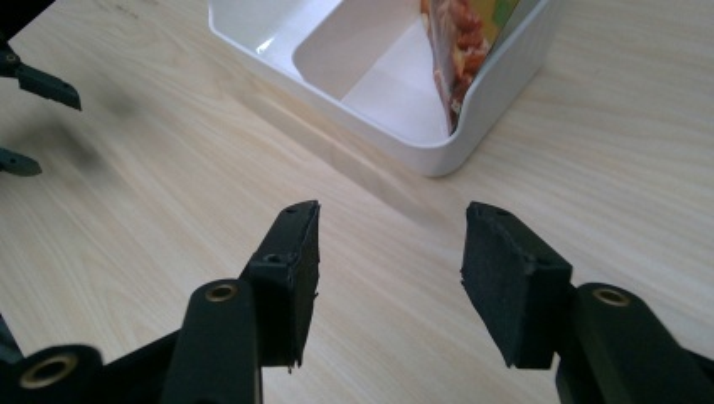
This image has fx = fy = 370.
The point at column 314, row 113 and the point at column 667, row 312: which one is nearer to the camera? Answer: the point at column 667, row 312
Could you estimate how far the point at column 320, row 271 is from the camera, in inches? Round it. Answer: ~9 in
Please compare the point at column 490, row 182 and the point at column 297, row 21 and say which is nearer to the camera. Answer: the point at column 490, row 182
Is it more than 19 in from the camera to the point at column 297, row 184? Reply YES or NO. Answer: NO
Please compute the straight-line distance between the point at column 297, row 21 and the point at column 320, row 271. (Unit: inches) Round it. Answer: ~9 in
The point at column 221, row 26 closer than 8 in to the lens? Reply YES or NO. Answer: NO
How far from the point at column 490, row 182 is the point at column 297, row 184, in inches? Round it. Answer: ~5 in
